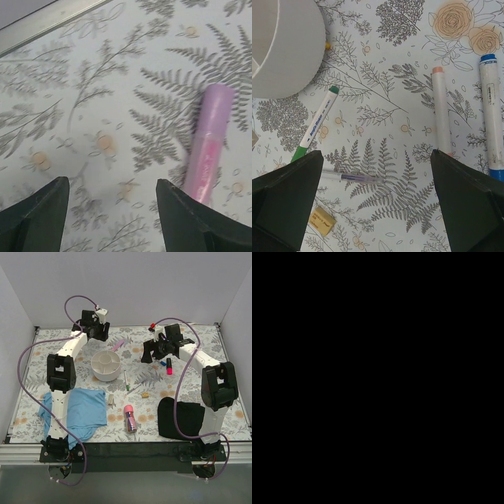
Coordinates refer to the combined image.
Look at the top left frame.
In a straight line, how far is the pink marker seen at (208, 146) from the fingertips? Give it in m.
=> 0.101 m
